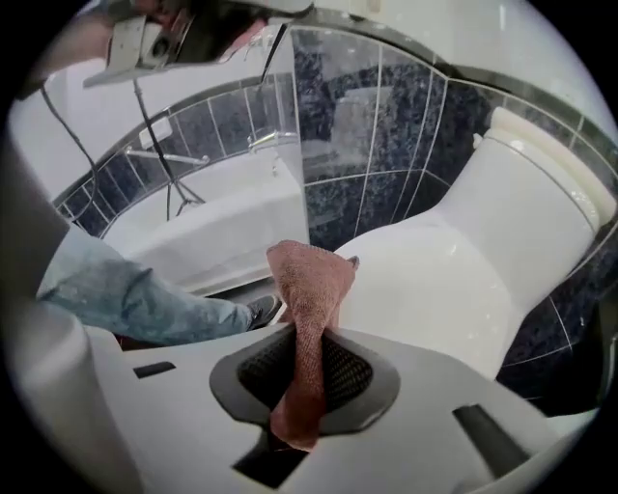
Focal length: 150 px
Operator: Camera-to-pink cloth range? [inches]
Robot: 4.0 in, roughly.
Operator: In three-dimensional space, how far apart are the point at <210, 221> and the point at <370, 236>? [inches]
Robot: It's about 18.7 in.
